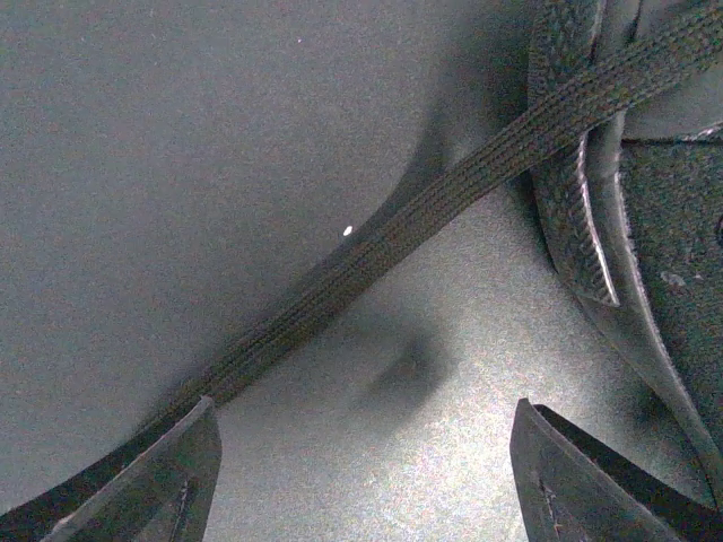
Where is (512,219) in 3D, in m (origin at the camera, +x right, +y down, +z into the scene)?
(0.040, -0.015, 0.118)

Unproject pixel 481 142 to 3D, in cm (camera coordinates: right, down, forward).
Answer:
(3.1, -3.4, 11.5)

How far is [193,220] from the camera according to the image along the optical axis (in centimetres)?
11.1

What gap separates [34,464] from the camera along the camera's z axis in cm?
11.4

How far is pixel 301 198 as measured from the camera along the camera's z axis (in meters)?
0.113

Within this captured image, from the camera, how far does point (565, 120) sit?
0.086 meters

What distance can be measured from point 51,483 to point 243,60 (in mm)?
120

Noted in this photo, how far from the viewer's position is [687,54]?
0.238 feet

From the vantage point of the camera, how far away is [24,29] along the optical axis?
103 millimetres

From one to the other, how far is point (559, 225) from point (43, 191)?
0.124 meters

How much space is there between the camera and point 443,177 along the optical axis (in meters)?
0.111

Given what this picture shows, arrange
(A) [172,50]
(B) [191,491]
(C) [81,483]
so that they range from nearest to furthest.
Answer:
(C) [81,483], (B) [191,491], (A) [172,50]

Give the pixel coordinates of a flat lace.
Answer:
(429, 209)

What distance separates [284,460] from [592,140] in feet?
0.348

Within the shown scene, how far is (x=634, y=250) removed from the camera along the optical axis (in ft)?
0.286

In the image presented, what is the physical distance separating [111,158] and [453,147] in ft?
0.281

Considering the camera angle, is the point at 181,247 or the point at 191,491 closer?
the point at 191,491

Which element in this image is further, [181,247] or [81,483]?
[181,247]
